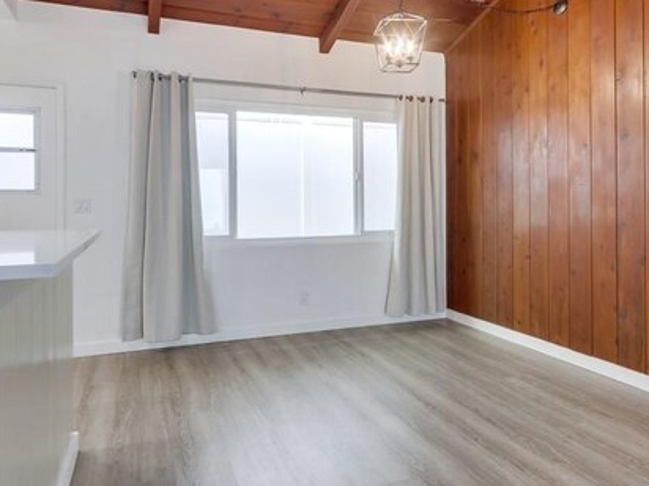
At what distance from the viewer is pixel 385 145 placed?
4569 mm

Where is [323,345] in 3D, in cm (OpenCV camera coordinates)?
(0, 82, 396)

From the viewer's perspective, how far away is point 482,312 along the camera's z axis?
4331 mm

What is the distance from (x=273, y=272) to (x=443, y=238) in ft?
5.66

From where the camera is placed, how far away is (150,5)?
3.44 metres

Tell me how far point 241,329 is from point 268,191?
1194mm

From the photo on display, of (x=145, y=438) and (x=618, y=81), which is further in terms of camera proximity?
(x=618, y=81)

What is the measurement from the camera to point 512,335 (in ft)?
13.2

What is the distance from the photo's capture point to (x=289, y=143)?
4.20 m

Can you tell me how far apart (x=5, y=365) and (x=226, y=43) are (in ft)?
11.0

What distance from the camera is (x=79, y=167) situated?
3.60m

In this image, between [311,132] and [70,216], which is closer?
[70,216]

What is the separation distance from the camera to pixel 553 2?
3430mm

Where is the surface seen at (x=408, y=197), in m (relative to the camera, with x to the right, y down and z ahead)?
(0.78, -0.43, 4.43)

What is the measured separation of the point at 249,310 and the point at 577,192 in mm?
2709

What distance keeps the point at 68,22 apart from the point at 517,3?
11.4ft

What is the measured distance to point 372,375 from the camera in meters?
3.28

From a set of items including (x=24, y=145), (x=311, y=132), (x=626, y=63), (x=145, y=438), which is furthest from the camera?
(x=311, y=132)

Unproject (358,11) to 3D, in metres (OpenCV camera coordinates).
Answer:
(0.29, -1.96, 3.94)

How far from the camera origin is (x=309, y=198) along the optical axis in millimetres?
4322

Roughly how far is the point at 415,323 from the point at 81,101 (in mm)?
3391

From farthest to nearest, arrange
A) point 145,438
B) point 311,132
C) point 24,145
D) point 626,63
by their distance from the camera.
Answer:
point 311,132
point 24,145
point 626,63
point 145,438

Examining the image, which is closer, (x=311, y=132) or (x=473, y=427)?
(x=473, y=427)
